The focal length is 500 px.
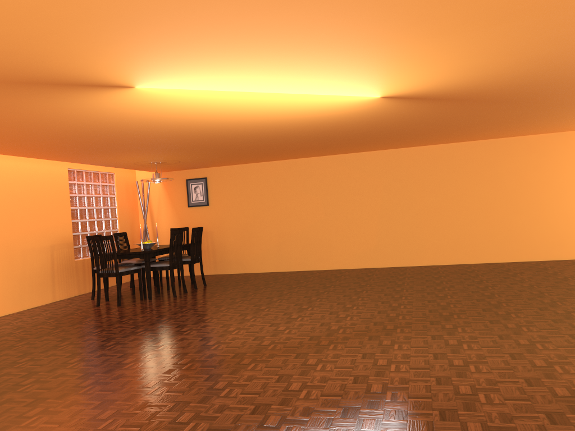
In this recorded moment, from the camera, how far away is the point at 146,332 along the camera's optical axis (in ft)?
13.6

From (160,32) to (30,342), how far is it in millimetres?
3111

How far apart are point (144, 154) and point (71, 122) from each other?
2.11 m

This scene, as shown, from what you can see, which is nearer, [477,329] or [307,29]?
[307,29]

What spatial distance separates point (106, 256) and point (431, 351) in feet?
13.9

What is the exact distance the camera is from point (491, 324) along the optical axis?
359 centimetres

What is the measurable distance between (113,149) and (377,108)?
113 inches

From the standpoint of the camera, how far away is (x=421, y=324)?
3.72m

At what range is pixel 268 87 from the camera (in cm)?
316

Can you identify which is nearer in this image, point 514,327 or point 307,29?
point 307,29

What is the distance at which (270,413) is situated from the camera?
2.27 meters

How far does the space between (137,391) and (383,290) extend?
3195 millimetres

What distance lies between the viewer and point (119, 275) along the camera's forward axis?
18.4 ft

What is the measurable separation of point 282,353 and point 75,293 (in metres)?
4.42

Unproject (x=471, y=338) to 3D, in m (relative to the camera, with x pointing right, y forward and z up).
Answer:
(1.21, 3.27, -0.81)

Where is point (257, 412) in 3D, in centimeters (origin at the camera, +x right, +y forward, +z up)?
(-14, 230, -91)

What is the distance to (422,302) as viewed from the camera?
15.0ft

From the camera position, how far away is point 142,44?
2242mm

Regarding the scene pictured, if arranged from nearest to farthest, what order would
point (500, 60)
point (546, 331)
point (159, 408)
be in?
point (159, 408) < point (500, 60) < point (546, 331)

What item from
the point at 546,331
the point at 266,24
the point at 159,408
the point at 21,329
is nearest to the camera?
the point at 266,24

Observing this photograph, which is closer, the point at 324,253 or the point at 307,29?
the point at 307,29

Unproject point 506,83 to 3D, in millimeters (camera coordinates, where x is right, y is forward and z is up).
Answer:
(1568, 3562, 942)

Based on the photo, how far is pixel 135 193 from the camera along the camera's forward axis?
27.0 feet
